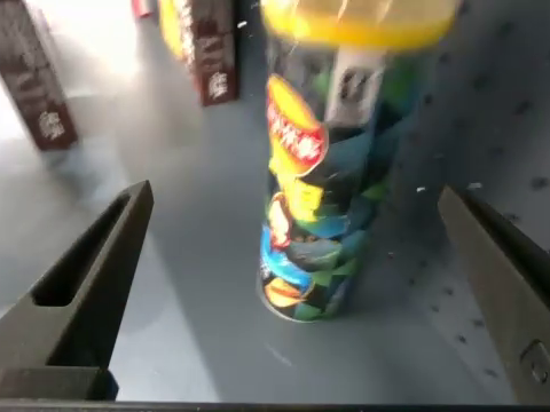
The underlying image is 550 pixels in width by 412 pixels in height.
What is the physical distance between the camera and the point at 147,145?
1.360ft

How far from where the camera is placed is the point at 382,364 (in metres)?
0.267

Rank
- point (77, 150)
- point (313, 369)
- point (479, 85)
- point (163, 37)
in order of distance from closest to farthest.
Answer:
point (479, 85), point (313, 369), point (77, 150), point (163, 37)

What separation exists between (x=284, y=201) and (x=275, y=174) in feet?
0.051

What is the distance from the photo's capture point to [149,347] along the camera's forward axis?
0.265m

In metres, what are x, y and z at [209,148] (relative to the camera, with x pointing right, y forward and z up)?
(-0.073, 0.414, 0.064)

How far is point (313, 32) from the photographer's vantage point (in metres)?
0.131

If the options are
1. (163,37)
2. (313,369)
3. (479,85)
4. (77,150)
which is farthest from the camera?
(163,37)

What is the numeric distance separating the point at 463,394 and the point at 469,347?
0.032 m

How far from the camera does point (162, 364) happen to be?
25.8 centimetres

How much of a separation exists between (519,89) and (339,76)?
96 millimetres

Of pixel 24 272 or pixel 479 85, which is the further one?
pixel 24 272

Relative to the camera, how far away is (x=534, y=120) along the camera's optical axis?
171mm

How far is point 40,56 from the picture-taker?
0.325 meters

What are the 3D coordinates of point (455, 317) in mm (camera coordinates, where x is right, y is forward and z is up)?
(126, 262, -78)

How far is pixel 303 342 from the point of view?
0.899ft

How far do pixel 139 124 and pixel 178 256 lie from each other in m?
0.201

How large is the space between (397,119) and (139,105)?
385 millimetres

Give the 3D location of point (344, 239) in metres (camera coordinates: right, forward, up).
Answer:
(0.039, 0.208, -0.019)

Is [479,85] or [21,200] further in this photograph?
[21,200]

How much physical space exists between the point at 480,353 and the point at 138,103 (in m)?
0.440

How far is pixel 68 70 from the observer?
1.681 ft

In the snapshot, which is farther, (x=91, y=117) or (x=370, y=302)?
(x=91, y=117)
